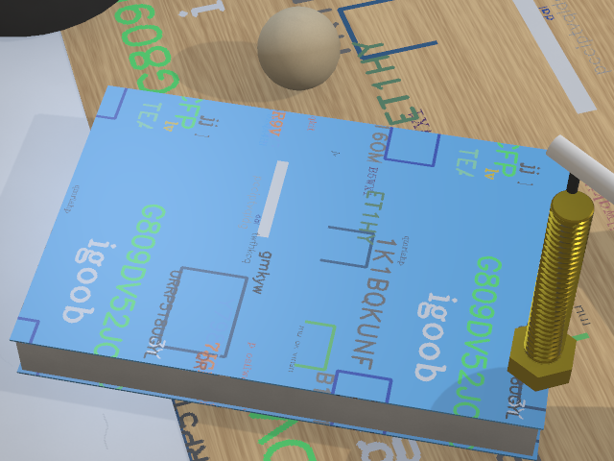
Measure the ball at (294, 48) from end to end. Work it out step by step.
Physical size ≈ 4.2 cm
Edges: (257, 48), (340, 48)
Size in the image = 340 - 257 = 83 px
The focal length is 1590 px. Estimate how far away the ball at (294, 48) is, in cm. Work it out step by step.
Distance = focal length · physical size / size in the image = 1590 · 4.2 / 83 = 80.5 cm
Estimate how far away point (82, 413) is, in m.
0.701
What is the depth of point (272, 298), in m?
0.709
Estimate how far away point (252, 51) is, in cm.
84.6
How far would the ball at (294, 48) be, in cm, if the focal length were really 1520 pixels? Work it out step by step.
Distance = focal length · physical size / size in the image = 1520 · 4.2 / 83 = 76.9 cm
